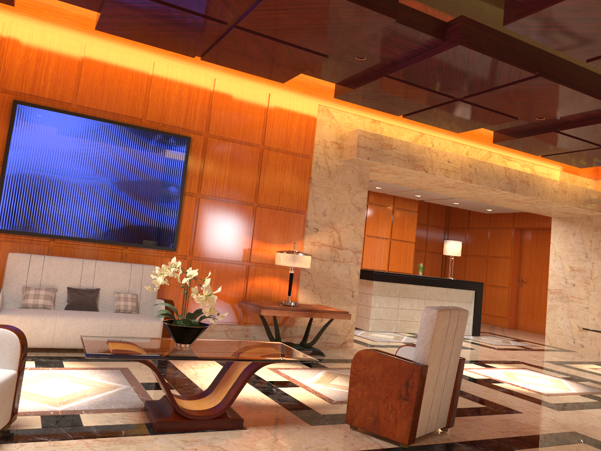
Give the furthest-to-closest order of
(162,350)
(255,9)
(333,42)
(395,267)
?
1. (395,267)
2. (333,42)
3. (255,9)
4. (162,350)

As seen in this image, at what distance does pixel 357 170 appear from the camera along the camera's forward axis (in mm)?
7923

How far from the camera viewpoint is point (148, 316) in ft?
18.9

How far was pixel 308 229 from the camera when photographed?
747cm

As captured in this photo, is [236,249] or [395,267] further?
[395,267]

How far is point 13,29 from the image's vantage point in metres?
5.76

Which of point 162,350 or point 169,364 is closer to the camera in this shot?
point 162,350

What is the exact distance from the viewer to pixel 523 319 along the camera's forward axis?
1366 cm

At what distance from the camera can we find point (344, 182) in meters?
7.79

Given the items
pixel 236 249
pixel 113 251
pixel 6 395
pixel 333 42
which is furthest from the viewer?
pixel 236 249

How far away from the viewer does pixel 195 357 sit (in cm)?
333

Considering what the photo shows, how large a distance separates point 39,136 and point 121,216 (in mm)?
1254

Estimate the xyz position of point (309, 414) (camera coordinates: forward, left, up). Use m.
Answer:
(4.06, -0.07, -1.64)

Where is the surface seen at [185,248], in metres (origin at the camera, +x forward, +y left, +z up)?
(6.56, 1.46, -0.56)

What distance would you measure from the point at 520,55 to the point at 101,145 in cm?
466

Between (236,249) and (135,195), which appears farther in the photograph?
(236,249)

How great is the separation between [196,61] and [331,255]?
3.28m

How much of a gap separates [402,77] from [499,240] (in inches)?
389

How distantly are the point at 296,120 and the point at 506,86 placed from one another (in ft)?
9.52

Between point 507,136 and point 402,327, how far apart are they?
14.3ft

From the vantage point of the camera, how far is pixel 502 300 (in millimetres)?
13900

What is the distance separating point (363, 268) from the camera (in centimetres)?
1258

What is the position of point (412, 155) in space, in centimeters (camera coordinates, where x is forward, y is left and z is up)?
(798, -173, 76)
